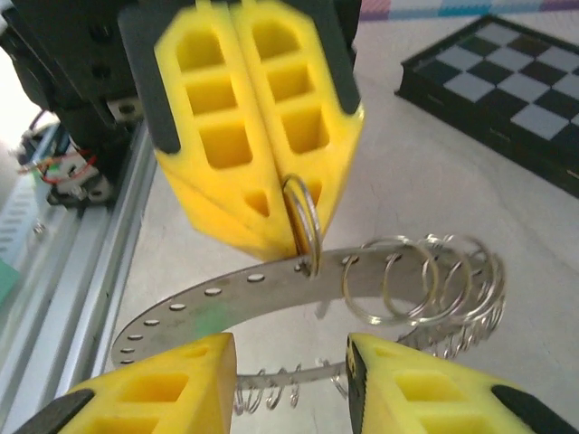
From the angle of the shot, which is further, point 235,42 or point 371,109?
point 371,109

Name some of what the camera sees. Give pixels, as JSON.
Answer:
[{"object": "keyring", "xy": [315, 240]}]

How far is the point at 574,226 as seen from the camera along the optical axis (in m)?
0.322

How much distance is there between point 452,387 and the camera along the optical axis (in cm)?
6.6

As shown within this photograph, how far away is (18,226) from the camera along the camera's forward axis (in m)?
0.350

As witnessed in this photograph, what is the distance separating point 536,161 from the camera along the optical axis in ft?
1.149

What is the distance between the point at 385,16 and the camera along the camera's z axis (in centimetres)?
61.4

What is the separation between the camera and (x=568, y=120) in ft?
1.140

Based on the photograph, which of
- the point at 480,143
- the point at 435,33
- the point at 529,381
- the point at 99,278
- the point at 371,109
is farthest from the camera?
the point at 435,33

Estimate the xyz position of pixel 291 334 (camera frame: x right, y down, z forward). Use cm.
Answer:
(0.5, 9.0, 27.7)

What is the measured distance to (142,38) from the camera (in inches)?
3.25

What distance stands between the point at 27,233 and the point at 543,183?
51.3 cm

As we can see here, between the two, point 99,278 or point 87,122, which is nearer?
point 99,278

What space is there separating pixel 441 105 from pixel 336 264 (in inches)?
15.01

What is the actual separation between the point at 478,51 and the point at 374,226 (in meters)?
0.273

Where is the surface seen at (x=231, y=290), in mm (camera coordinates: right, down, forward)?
(-14, 18, 89)

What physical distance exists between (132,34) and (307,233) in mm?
62

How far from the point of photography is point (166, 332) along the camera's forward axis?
0.320 feet
